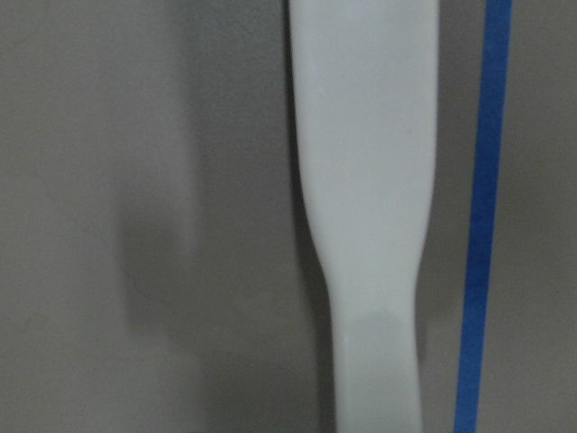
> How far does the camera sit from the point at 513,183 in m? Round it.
0.17 m
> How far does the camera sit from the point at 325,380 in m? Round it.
0.18 m
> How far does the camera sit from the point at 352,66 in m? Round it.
0.14 m
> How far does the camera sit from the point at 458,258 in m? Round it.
0.17 m
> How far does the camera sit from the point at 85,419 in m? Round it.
0.18 m
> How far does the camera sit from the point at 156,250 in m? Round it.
0.17 m
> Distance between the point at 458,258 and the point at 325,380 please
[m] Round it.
0.08 m
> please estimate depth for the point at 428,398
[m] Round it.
0.18 m
